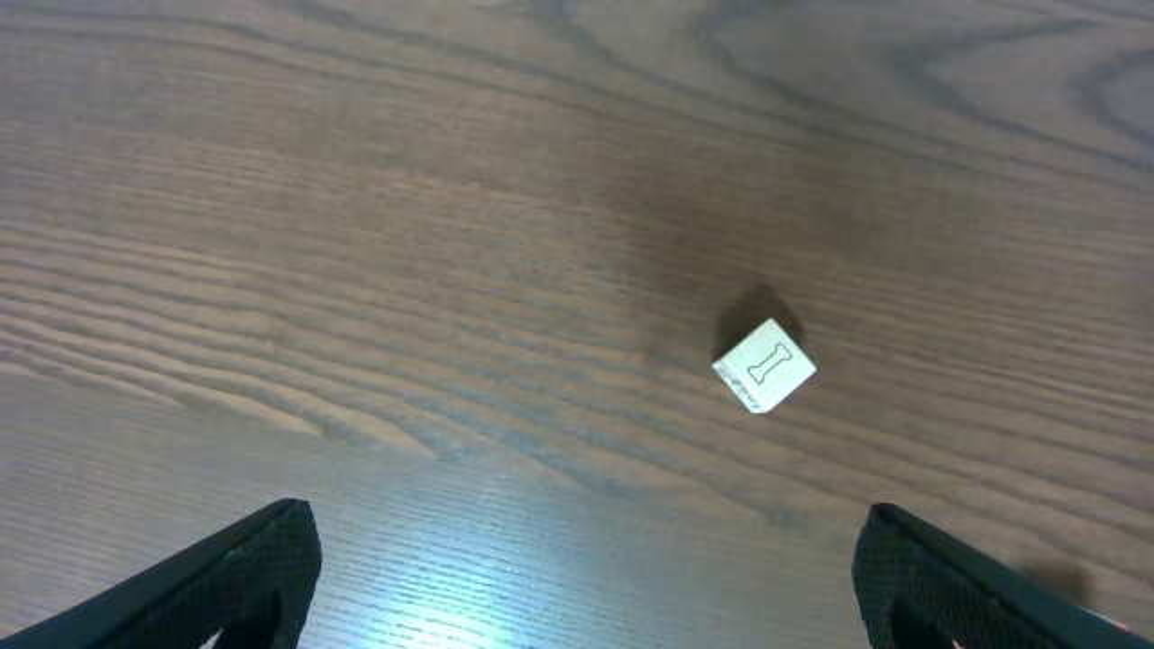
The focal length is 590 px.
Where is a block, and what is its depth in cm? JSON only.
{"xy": [763, 368], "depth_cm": 25.6}
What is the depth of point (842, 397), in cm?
28.2
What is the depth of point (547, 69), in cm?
32.0
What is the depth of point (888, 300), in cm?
28.9
